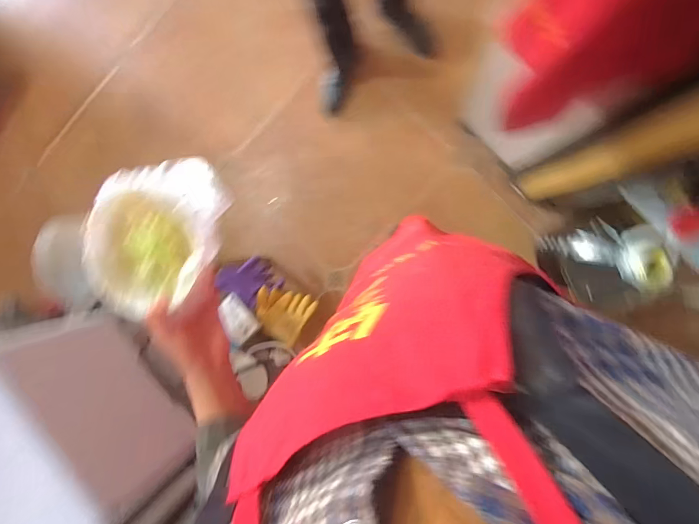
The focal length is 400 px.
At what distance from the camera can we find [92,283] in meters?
0.49

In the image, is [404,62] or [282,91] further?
[282,91]

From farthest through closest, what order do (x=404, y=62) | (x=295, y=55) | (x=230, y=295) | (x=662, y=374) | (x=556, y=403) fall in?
(x=295, y=55), (x=404, y=62), (x=230, y=295), (x=662, y=374), (x=556, y=403)

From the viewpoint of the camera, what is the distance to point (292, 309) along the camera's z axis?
1.14 metres

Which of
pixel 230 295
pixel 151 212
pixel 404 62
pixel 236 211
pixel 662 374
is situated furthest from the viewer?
pixel 236 211

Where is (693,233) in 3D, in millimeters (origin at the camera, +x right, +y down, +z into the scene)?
(773, -64, 899)

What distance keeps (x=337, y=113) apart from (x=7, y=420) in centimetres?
124.0

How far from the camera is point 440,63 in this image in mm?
1300

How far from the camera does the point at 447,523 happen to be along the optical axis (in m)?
0.19

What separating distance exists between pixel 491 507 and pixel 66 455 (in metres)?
0.70

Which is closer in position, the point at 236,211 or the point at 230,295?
the point at 230,295

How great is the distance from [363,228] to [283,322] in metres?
0.53

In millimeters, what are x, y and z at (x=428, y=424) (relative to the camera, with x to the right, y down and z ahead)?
(46, 95, 234)

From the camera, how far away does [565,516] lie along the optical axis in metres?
0.17

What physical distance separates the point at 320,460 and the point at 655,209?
966mm

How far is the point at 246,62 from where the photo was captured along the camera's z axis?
1.71 meters

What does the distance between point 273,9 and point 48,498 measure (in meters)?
1.76

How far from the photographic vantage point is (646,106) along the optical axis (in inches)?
25.60

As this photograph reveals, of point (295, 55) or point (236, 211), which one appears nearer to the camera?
point (236, 211)

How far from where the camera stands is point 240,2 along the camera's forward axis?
1.65 m

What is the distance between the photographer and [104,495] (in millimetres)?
683

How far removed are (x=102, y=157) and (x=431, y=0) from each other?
1.27m

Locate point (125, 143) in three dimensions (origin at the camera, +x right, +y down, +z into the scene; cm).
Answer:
(-88.1, -46.7, 157.1)
